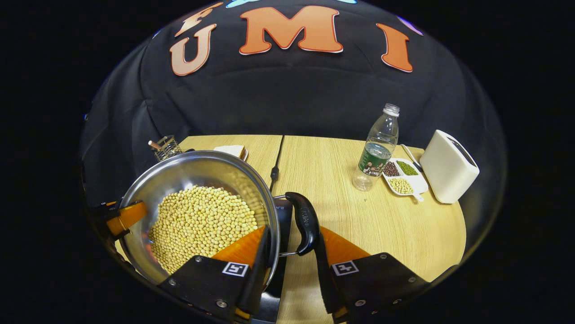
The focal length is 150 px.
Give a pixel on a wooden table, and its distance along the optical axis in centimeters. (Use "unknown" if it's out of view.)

[359, 224], 24 cm

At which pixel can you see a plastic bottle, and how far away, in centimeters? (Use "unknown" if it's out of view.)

[377, 150], 22 cm

